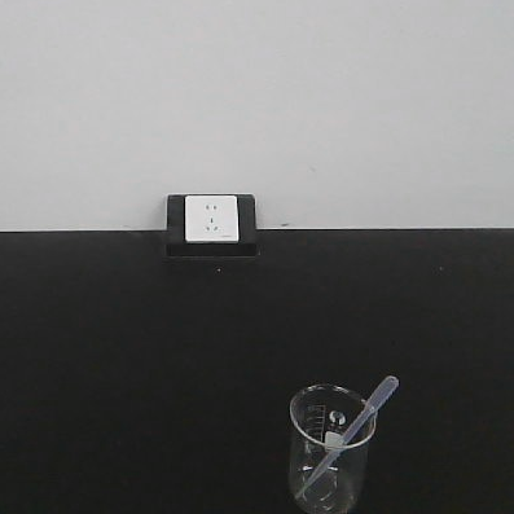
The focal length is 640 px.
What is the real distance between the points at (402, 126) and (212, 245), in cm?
36.3
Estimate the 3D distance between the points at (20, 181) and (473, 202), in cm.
77.5
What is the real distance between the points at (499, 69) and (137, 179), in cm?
60.6
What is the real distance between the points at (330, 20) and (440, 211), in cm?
39.4
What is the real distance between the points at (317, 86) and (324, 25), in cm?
9.3
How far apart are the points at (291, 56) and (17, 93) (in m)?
0.432
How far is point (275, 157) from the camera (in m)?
1.055
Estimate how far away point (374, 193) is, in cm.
108.2
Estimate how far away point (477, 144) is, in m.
1.062
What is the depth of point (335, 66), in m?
0.993
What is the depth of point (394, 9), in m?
0.965
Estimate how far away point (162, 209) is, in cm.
109.6
